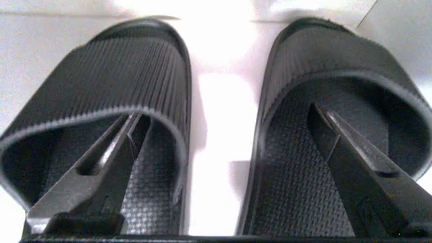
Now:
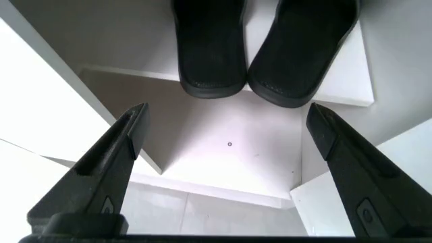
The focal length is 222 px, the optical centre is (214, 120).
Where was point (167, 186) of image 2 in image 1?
out of view
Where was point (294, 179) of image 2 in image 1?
out of view
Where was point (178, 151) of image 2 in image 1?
out of view
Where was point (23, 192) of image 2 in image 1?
out of view
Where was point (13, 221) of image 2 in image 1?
out of view
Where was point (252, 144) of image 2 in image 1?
out of view
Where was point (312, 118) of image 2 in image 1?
on the gripper
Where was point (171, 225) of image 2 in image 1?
out of view
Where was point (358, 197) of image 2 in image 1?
on the gripper
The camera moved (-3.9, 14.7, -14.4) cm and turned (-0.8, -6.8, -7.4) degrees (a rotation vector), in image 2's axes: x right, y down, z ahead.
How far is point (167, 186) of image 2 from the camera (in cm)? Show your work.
In image 1: out of view, so can't triangulate
Estimated depth ≈ 57.5 cm
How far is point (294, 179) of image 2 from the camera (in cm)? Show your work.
In image 1: out of view, so can't triangulate
Estimated depth ≈ 42.6 cm
